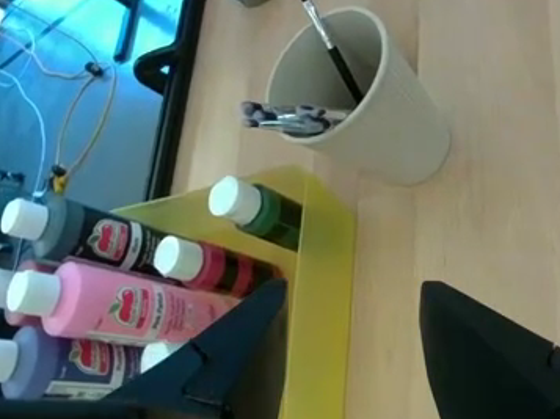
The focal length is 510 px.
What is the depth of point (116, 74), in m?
2.793
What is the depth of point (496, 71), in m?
0.338
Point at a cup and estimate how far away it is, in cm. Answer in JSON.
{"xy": [389, 138], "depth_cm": 29.0}
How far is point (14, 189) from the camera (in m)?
3.222
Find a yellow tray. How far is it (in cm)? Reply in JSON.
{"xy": [317, 269], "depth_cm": 32.0}
